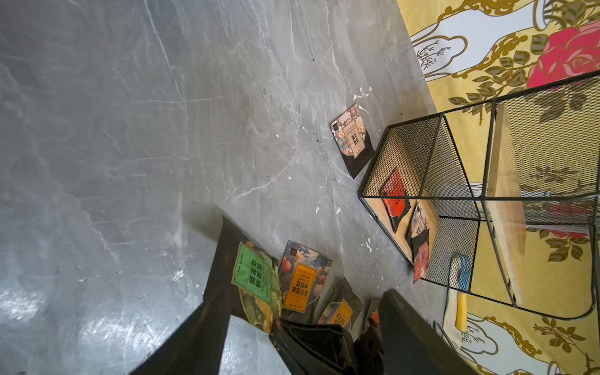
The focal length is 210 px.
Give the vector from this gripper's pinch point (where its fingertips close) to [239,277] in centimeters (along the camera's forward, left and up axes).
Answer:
(8.0, 5.2, -2.5)

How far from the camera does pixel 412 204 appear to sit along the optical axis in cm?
42.9

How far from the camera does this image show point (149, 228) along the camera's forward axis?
0.169 m

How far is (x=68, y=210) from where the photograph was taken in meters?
0.141

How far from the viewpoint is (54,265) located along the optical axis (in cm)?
13.7

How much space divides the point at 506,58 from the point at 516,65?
0.025 meters

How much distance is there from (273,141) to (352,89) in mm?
176

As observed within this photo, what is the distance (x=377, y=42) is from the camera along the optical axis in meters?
0.387

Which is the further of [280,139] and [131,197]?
[280,139]

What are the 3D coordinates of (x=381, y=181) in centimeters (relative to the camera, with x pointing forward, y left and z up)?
(34.8, -13.2, 0.1)

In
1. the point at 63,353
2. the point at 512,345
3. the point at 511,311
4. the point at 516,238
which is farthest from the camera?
the point at 511,311

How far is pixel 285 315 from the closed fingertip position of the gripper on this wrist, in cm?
18.0

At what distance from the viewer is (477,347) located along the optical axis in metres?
0.666

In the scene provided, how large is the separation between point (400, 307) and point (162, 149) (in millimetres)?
194

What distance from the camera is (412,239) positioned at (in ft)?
1.375

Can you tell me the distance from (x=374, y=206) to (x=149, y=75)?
12.71 inches

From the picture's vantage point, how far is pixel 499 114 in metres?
0.267

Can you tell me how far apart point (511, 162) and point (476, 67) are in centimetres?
29.8

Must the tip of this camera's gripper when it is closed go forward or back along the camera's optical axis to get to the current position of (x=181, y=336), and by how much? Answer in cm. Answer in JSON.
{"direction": "back", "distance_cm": 3.0}

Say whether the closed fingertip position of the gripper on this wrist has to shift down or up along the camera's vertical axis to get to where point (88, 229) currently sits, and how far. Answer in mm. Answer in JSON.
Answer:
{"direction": "up", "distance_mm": 19}

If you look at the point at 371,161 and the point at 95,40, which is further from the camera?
the point at 371,161

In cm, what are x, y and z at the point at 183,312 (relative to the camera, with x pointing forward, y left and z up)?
(18.3, 10.4, -10.7)

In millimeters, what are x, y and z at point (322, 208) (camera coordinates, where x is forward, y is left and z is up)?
(290, -29, -34)

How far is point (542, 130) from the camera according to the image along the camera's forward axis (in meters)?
0.521

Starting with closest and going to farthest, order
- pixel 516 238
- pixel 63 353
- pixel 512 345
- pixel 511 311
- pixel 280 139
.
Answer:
pixel 63 353, pixel 280 139, pixel 516 238, pixel 512 345, pixel 511 311

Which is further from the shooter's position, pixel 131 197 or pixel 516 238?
pixel 516 238

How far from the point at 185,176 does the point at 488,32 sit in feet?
1.954
